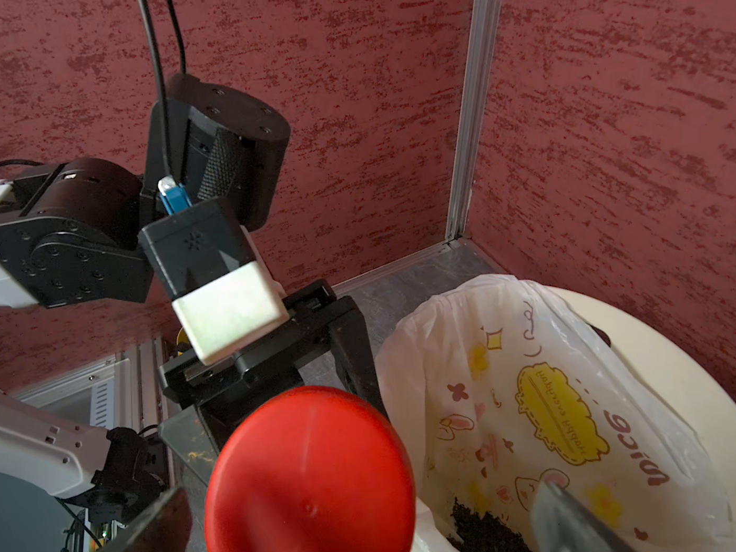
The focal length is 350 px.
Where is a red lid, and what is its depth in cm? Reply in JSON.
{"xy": [309, 493], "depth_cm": 10.6}
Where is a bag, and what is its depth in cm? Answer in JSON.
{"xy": [517, 406], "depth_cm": 38.0}
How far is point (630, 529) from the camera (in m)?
0.33
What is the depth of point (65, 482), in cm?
38.5
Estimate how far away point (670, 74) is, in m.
0.41
